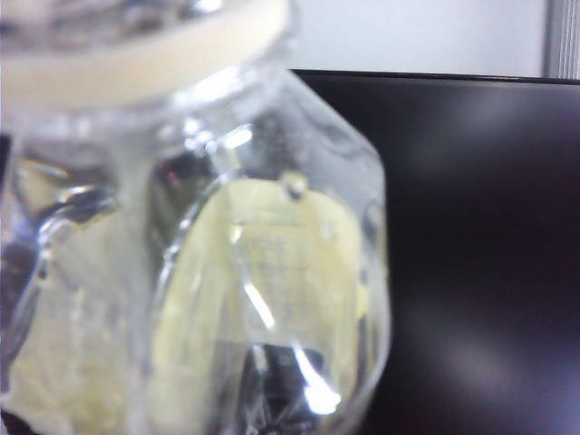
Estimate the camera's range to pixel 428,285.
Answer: ~21.7 cm
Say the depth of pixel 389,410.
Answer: ~21.5 cm
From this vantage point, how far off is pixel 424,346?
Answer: ~21.5 cm
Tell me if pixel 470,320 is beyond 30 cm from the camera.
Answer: No
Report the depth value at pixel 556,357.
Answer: ~21.0 cm
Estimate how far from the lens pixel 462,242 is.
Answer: ~21.6 cm
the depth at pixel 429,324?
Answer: ~21.6 cm
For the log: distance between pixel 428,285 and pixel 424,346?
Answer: ~3.1 cm
